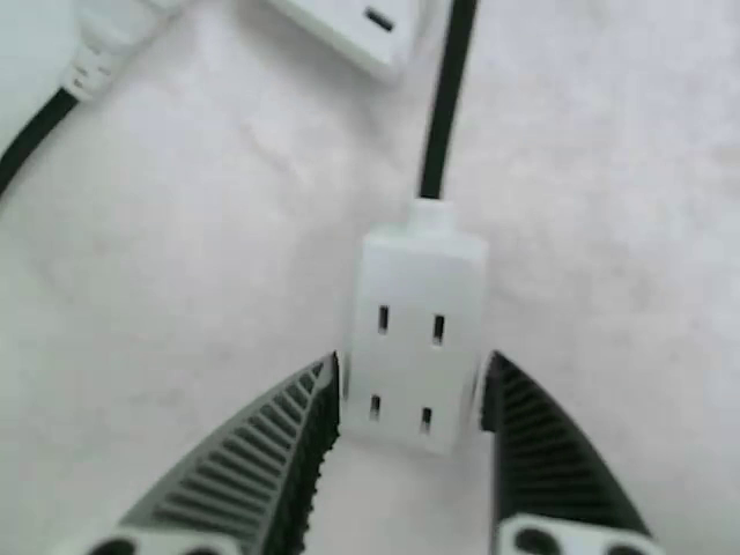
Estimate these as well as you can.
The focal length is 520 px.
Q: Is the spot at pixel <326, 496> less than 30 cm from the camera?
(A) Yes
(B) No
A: (A)
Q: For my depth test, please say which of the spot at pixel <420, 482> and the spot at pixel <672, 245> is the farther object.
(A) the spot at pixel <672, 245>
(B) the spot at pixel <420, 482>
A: (B)
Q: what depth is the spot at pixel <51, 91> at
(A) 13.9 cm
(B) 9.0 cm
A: (A)
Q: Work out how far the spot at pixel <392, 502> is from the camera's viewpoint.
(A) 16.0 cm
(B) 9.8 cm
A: (A)
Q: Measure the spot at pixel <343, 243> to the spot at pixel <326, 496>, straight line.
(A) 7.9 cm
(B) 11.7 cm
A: (A)
